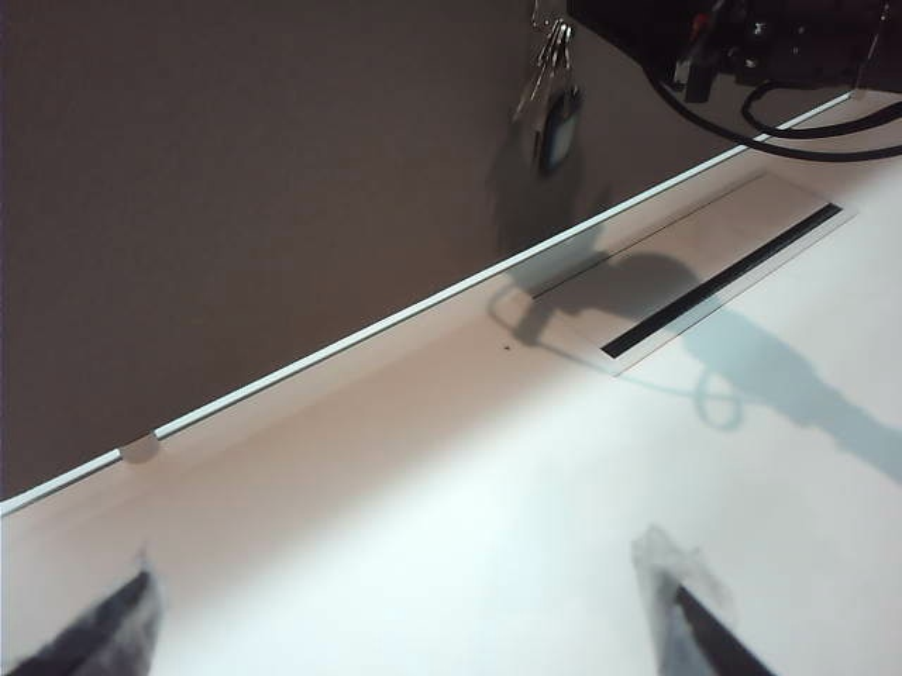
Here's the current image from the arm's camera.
Prompt: Would you say the keys at <551, 99> is less than 970 millimetres from the gripper's fingertips?
Response: Yes.

